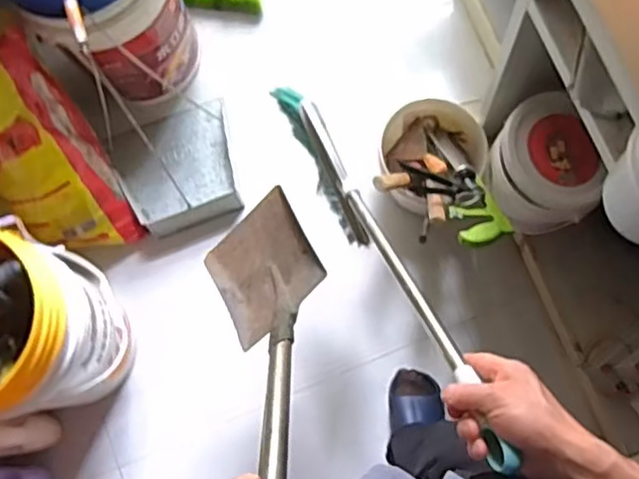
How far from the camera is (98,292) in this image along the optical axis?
4.283ft

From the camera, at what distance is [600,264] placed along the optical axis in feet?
4.177

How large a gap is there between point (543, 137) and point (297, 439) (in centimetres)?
79.3

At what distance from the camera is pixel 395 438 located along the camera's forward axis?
1264mm

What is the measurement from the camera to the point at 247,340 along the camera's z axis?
959 millimetres

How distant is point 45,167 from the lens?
4.353 ft

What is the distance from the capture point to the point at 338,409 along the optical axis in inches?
54.20

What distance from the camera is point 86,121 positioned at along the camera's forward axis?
4.776 ft

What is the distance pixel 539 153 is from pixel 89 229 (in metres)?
0.941

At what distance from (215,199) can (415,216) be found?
18.27 inches

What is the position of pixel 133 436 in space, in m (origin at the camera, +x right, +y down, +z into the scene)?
(-0.400, 0.436, 1.448)

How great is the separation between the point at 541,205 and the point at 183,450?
0.952 metres

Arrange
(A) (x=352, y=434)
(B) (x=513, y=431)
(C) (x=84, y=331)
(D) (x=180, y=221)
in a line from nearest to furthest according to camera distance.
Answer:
(B) (x=513, y=431)
(C) (x=84, y=331)
(A) (x=352, y=434)
(D) (x=180, y=221)

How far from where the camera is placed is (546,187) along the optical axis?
115.3 cm

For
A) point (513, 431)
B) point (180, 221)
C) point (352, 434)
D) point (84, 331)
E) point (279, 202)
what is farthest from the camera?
point (180, 221)

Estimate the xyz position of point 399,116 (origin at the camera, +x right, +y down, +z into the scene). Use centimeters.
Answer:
(18.6, -26.9, 143.2)

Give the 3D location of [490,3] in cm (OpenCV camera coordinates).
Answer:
(41.5, -55.8, 152.2)

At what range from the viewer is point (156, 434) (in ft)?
4.810

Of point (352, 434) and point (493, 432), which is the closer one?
point (493, 432)

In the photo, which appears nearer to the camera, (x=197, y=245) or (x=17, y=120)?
(x=17, y=120)

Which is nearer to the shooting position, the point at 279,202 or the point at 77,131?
the point at 279,202

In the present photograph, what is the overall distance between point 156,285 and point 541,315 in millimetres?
875

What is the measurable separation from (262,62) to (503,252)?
2.439 feet
